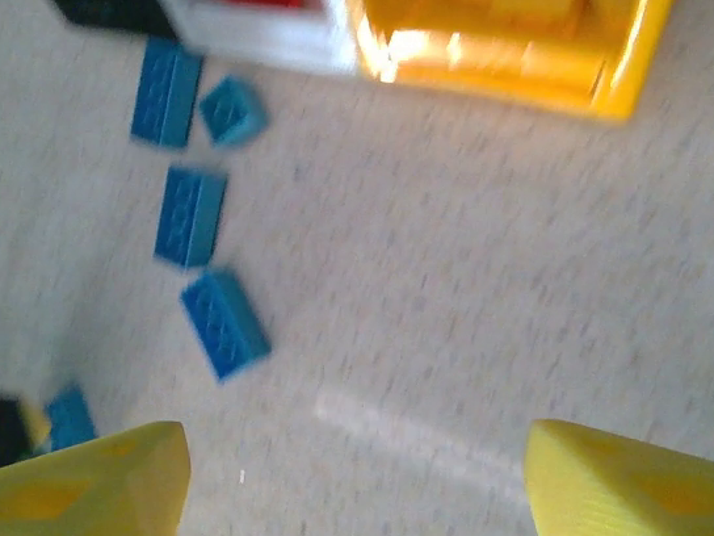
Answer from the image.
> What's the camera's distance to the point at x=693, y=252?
215 millimetres
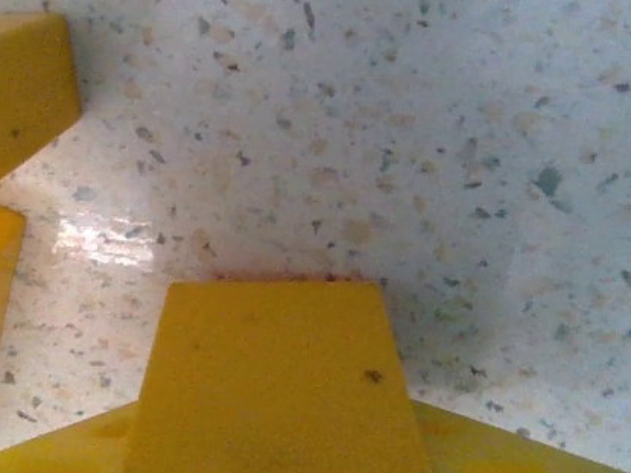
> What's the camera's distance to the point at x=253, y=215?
89 millimetres
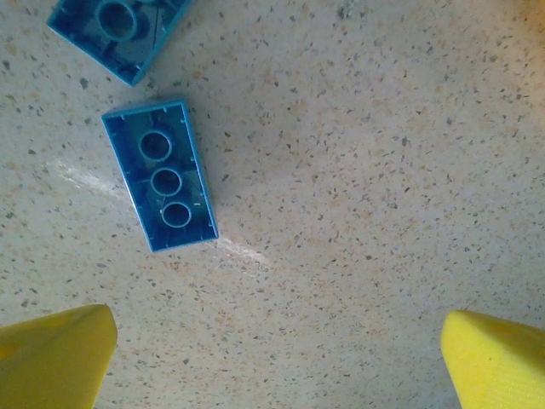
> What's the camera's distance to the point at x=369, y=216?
194 millimetres
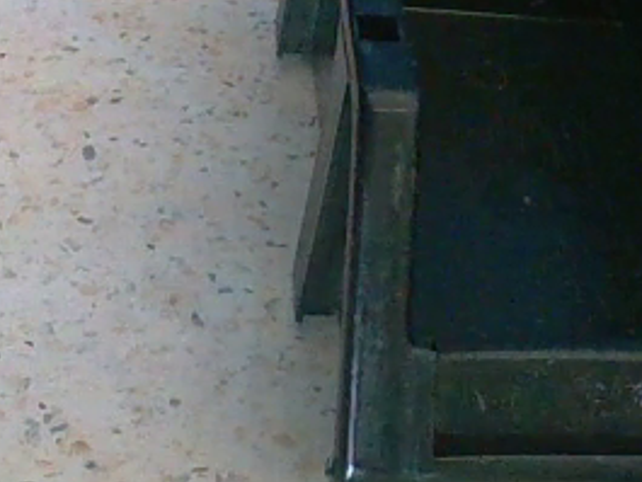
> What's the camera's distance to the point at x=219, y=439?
188 millimetres
